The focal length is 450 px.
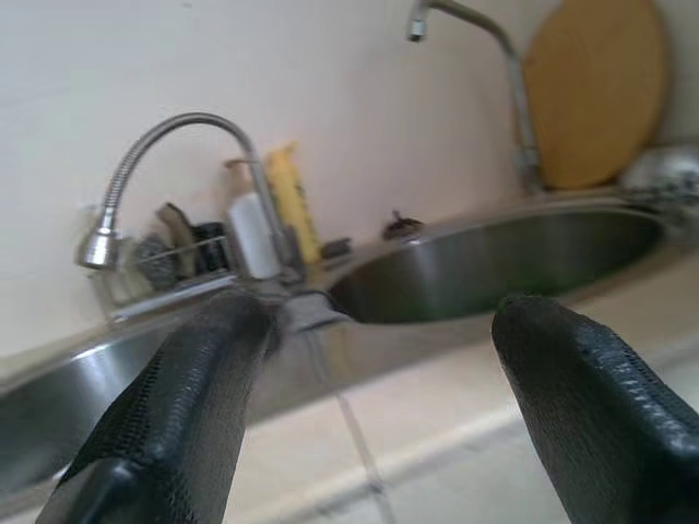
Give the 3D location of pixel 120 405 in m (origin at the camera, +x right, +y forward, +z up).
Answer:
(-0.032, 0.062, -0.020)

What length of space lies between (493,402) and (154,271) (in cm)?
57.7

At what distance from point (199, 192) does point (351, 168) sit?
257 mm

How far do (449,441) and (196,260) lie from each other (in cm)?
55.1

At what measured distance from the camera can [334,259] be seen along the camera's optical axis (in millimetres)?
723

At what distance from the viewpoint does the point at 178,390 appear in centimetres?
6.3

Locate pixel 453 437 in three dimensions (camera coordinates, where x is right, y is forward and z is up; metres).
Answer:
(0.047, 0.206, -0.082)

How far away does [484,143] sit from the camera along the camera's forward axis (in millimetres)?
819

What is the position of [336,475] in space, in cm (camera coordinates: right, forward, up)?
(-0.7, 20.0, -9.7)

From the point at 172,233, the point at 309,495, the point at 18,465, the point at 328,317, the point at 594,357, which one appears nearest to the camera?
the point at 594,357

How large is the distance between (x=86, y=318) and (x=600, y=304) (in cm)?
72.8

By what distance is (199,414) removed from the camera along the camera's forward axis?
6.3cm

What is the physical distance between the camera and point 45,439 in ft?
1.762

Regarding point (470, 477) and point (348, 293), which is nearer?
point (470, 477)

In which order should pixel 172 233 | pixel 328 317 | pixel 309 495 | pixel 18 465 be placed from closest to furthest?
pixel 309 495
pixel 328 317
pixel 18 465
pixel 172 233

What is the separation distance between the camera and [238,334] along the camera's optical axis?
3.26 inches

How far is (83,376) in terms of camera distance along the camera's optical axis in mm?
589

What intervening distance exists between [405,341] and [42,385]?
0.489 m

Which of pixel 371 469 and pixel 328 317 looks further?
pixel 328 317

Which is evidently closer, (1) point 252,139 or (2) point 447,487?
(2) point 447,487

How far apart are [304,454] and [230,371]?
0.539 ft

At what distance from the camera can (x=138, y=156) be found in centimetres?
52.5

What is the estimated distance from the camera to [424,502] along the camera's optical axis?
20.3cm
